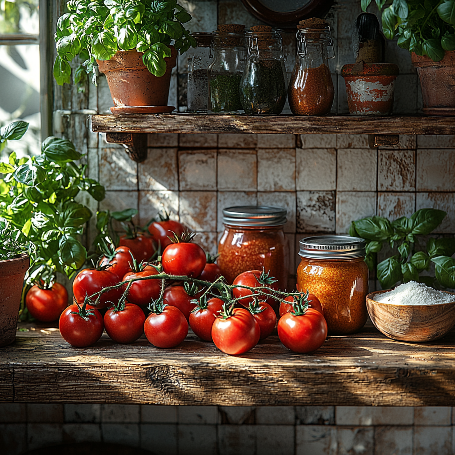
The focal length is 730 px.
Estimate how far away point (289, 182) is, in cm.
115.5
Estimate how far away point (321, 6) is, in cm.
108.6
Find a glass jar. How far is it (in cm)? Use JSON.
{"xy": [336, 280], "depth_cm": 100.6}
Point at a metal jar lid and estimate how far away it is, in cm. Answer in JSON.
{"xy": [332, 247], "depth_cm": 99.9}
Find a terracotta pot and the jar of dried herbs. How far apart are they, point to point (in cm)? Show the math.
Terracotta pot: pixel (136, 79), depth: about 98.9 cm
Jar of dried herbs: pixel (264, 73), depth: about 99.2 cm
Difference in the image plane: about 17.2 cm
Depth difference = 99.2 - 98.9 = 0.3 cm
Distance = sqrt(difference in the image plane^2 + depth difference^2) = sqrt(17.2^2 + 0.3^2) = 17.2 cm
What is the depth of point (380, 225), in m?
1.11
